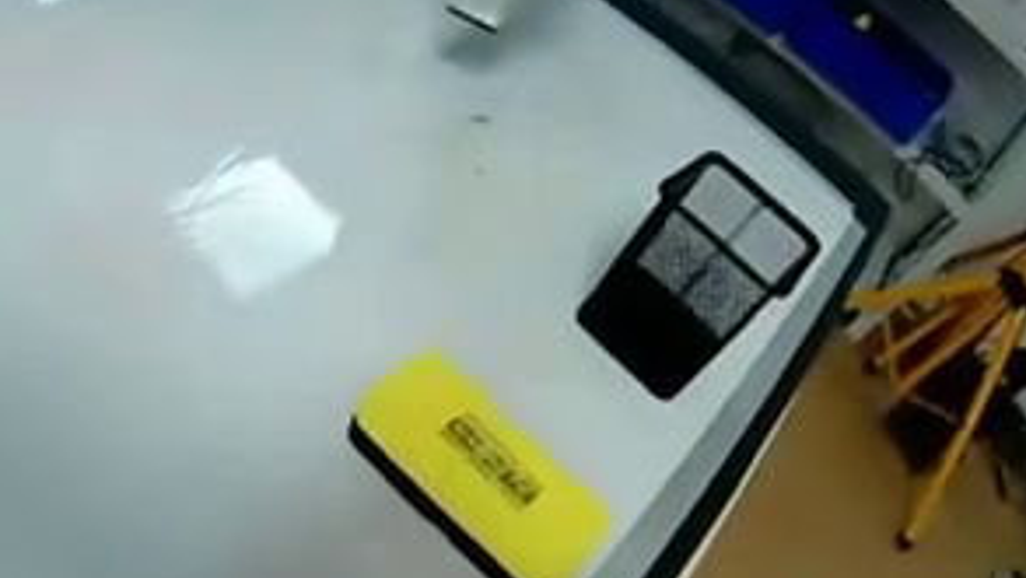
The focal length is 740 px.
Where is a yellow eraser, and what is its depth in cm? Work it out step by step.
Location: (432, 429)
Edges: (380, 382), (580, 573)
Apparent span = √((580 - 380)² + (573 - 382)²) = 277 px
Real span ≈ 11.0 cm
Depth = focal length × real span / apparent span = 740 × 11.0 / 277 = 29.4 cm
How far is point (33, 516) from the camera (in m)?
0.229
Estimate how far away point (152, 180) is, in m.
0.337
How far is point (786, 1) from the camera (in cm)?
158.6
